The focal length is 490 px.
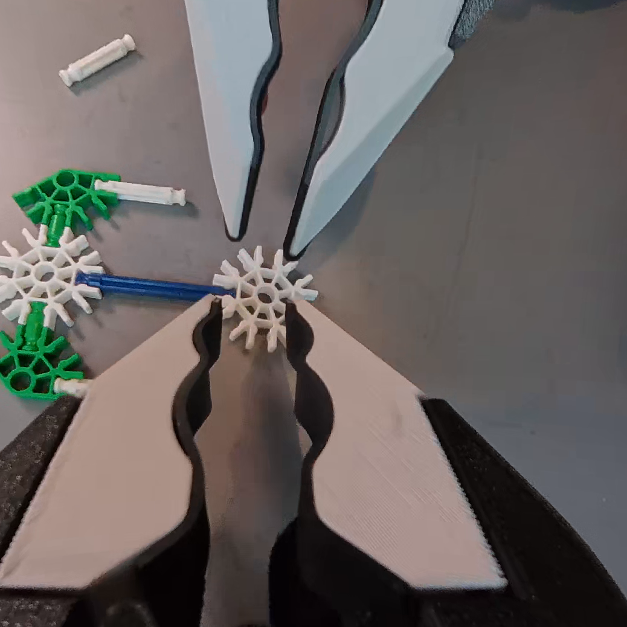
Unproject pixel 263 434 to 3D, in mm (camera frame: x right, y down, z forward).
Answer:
(-18, 42, 160)

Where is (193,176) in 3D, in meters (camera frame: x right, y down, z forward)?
(-0.048, -0.052, 0.191)

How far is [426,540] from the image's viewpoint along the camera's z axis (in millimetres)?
69

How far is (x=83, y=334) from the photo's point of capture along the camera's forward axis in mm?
160

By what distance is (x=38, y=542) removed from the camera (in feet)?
0.203

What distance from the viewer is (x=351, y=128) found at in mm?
132

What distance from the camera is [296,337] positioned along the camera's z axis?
128 millimetres

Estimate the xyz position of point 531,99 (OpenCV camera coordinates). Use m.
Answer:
(0.094, -0.093, 0.238)

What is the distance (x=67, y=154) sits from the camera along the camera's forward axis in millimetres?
183

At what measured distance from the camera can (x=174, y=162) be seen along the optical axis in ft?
0.629

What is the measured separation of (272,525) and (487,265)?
128 mm

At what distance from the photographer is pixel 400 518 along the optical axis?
2.83 inches

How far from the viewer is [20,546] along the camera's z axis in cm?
6.1
